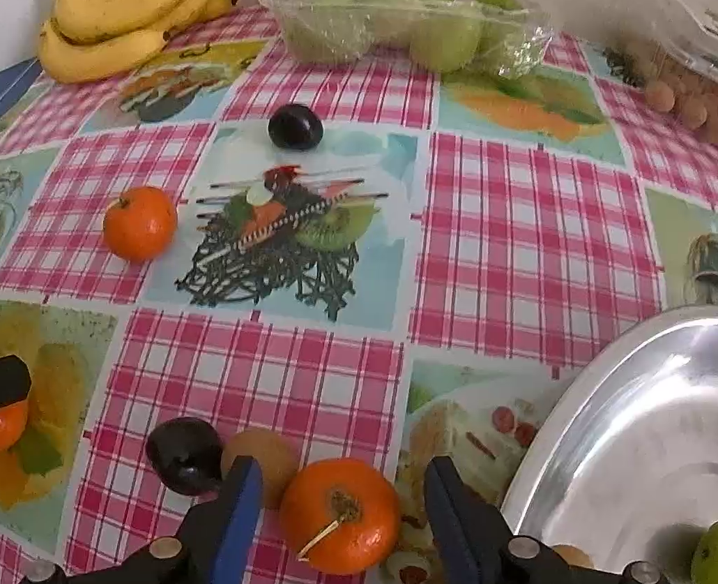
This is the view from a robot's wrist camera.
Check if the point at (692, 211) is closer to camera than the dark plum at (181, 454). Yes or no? no
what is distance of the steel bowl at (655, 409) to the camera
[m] 0.142 metres
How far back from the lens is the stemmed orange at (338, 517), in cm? 10.5 centimetres
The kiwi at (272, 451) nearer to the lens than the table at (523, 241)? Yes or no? yes
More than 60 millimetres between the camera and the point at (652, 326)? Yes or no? yes
